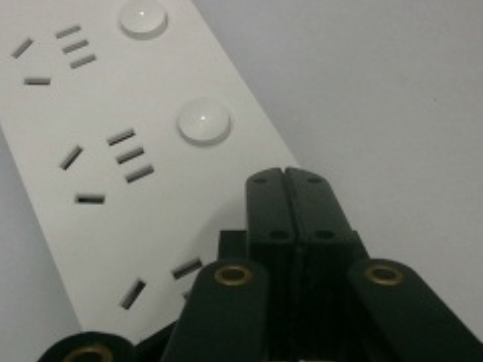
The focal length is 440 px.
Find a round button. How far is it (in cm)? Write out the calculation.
Location: (144, 13)
Opposite edges: (120, 19), (166, 19)
Span in the image = 166 - 120 = 46 px
Real span ≈ 1.4 cm
Depth = focal length × real span / span in the image = 440 × 1.4 / 46 = 13.4 cm
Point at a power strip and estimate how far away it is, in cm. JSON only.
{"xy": [142, 134], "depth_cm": 12.2}
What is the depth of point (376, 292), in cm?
7.2
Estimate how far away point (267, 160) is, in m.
0.119
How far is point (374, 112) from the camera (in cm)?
16.1
